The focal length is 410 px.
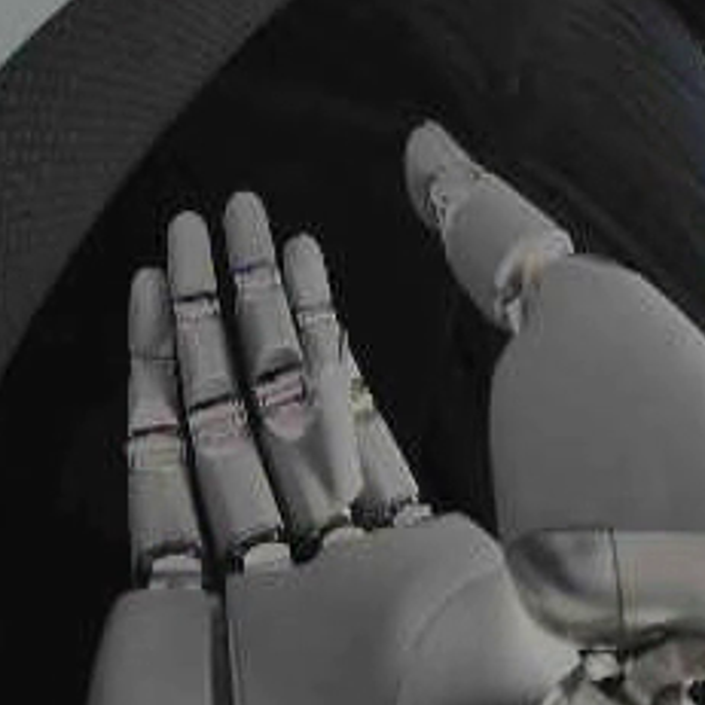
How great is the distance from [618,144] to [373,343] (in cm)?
83.3

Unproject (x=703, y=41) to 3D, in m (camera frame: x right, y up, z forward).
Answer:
(1.766, 1.257, 1.336)

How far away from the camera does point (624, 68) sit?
97.1 centimetres

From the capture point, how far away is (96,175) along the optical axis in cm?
23.6

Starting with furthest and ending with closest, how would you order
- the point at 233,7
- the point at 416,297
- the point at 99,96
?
the point at 416,297 > the point at 233,7 > the point at 99,96

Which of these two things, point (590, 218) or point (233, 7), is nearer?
point (233, 7)

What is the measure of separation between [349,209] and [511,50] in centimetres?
56.1

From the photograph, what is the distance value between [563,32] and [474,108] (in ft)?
1.551

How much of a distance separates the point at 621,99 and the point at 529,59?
1.213 feet

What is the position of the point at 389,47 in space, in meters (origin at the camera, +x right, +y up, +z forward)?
(0.057, 0.475, 0.714)

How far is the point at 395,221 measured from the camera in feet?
2.178

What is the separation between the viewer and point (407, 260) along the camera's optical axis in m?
0.659

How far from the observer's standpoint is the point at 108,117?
221 millimetres

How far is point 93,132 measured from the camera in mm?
215

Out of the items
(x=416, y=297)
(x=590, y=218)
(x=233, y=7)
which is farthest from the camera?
(x=590, y=218)

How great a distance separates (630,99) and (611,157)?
0.273 meters

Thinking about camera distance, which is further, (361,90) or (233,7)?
(361,90)

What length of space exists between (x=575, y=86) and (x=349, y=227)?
0.727 m

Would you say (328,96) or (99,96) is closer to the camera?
(99,96)

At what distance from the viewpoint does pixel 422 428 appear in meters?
0.603

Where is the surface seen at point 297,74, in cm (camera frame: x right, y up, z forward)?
(-10.8, 38.1, 65.5)

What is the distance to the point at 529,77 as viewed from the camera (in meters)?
0.815

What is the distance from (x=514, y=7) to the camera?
2.772ft
